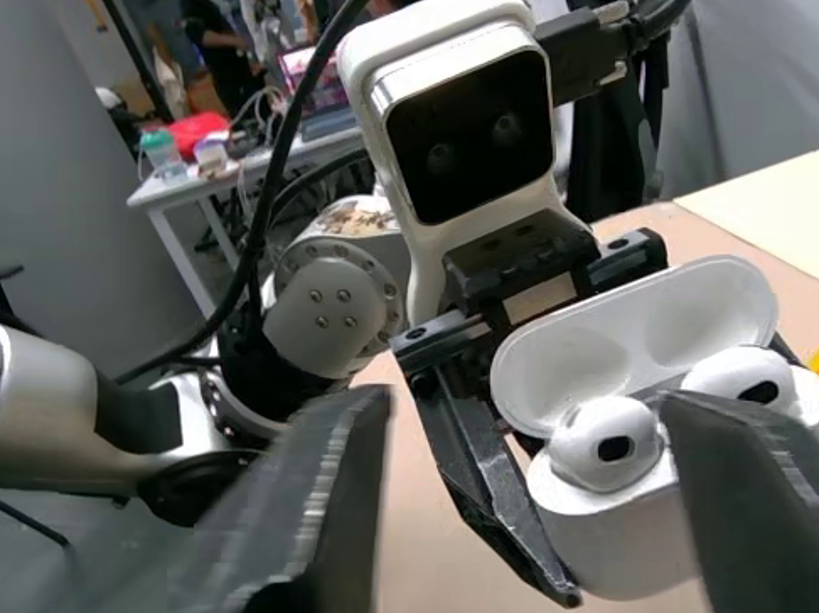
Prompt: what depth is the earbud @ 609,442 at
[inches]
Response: about 4.3 in

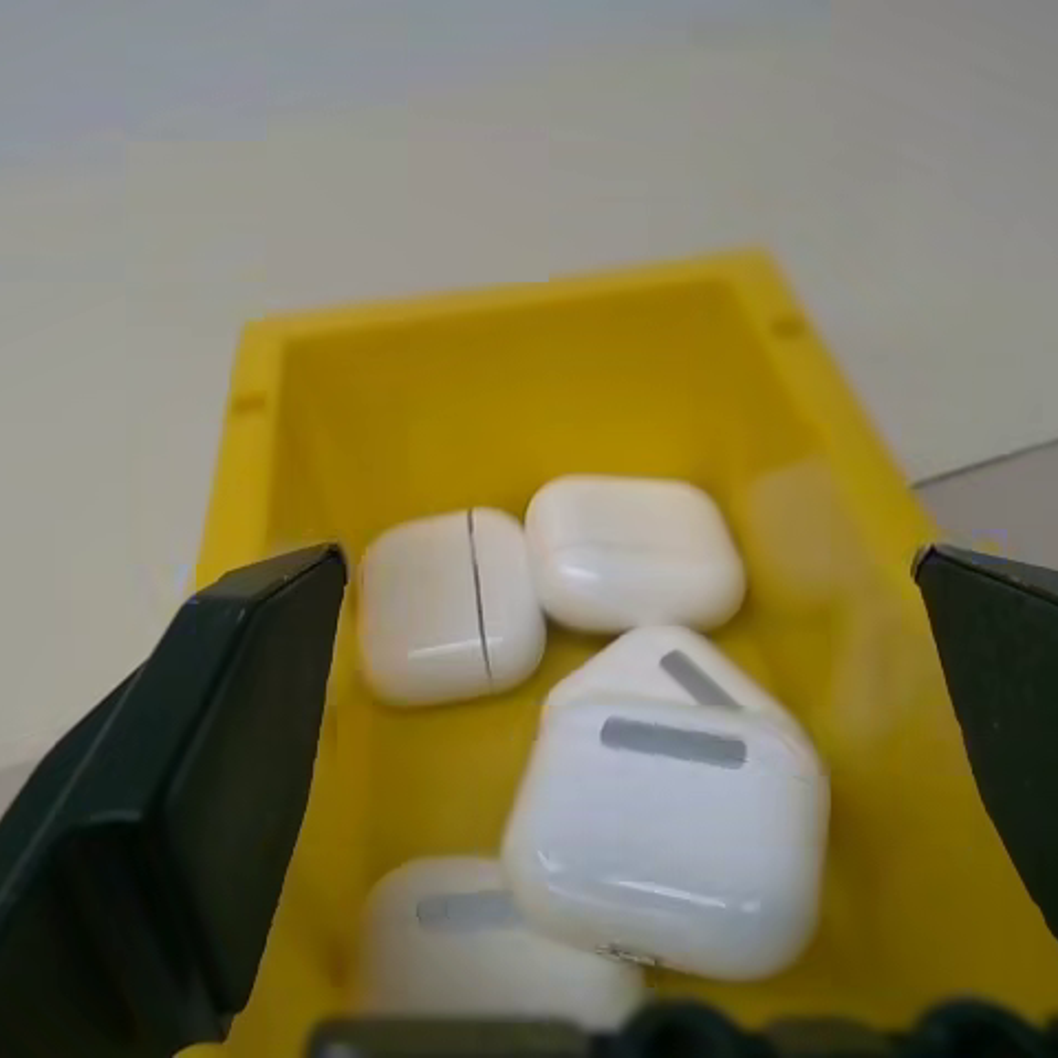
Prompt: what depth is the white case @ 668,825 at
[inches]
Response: about 5.3 in

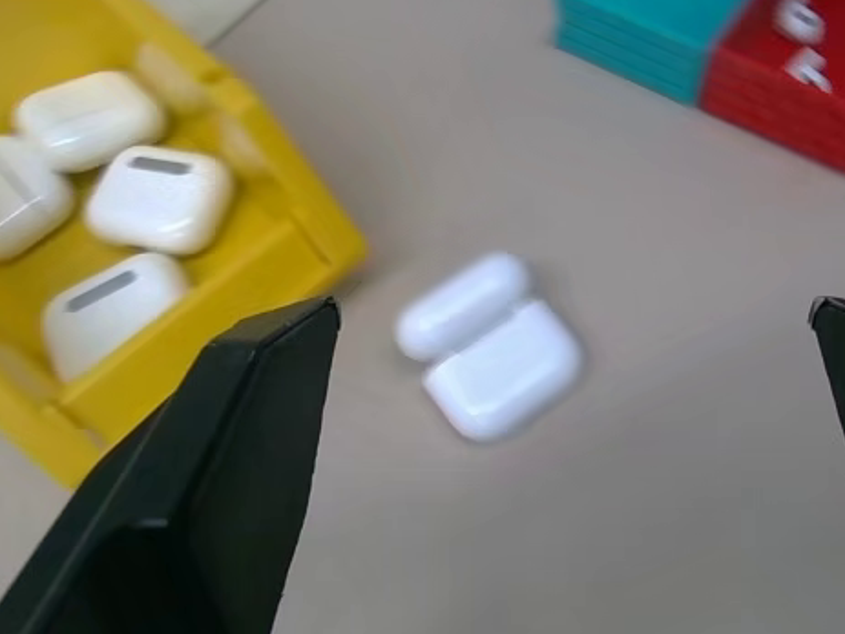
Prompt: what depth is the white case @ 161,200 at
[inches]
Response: about 9.7 in

